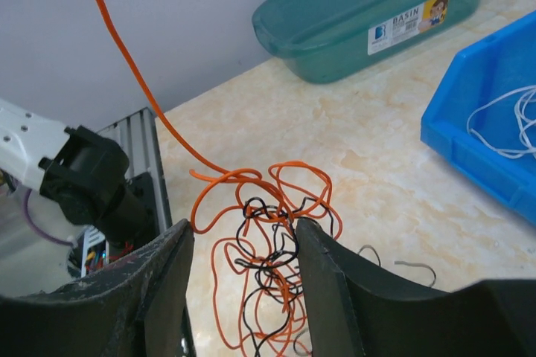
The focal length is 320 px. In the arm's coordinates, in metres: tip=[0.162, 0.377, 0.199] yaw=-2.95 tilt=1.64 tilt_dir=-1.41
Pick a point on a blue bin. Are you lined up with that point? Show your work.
Blue bin: at (518, 59)
Where the gripper would land if lowered vertically: (316, 348)
Error right in the picture ≈ 0.242 m
Error up in the picture ≈ 0.206 m
Picture right, in the arm's axes = (cos(yaw), sin(yaw)) = (cos(-2.95), sin(-2.95)) = (-0.982, -0.190)
Picture up, in the arm's axes = (-sin(yaw), cos(yaw)) = (0.190, -0.982)
Move = error right × picture right + error up × picture up = 0.242 × (-0.982, -0.190) + 0.206 × (0.190, -0.982) = (-0.199, -0.248) m
Target = tip + move = (0.162, 0.377) + (-0.199, -0.248) = (-0.037, 0.129) m
Length of the move = √((-0.199)² + (-0.248)²) = 0.318 m
Lined up (within 0.02 m)? 0.318 ≥ 0.02, so no
